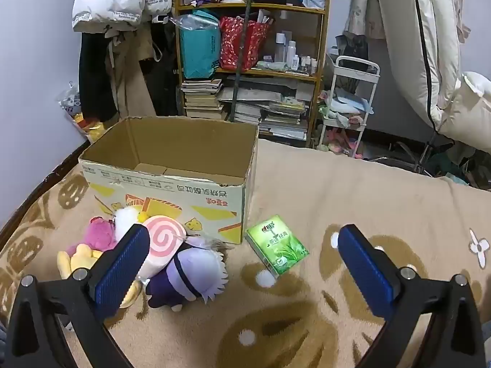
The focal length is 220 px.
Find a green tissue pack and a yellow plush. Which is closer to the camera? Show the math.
Green tissue pack: at (278, 245), depth ≈ 27.0 cm
Yellow plush: at (77, 260), depth ≈ 18.8 cm
Comparison: 18.8 < 27.0
Answer: yellow plush
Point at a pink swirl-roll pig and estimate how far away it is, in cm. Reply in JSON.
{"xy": [164, 242], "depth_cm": 24.2}
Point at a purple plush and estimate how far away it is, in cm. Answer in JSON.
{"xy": [191, 274], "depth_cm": 21.9}
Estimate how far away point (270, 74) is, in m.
0.98
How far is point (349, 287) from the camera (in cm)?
24.4
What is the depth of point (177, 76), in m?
1.12
